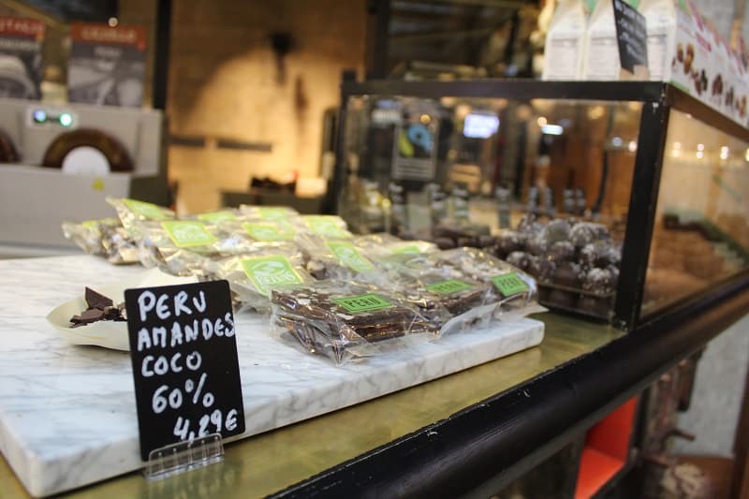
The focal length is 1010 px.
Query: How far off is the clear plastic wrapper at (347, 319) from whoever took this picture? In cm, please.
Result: 70.2
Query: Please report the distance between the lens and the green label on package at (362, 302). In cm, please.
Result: 73.4
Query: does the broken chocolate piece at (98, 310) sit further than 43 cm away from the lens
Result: Yep
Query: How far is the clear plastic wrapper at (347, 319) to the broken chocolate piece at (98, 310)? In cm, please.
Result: 16.8
